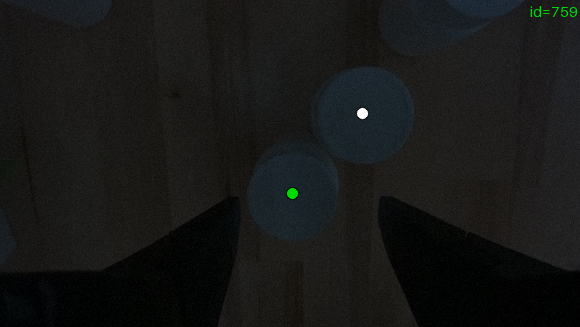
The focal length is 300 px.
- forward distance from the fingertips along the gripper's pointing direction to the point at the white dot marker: 0.9 centimeters.
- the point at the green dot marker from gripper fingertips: 1.1 centimeters.
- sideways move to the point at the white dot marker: Right 1.7 centimeters.
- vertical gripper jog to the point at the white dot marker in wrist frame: Up 3.5 centimeters.
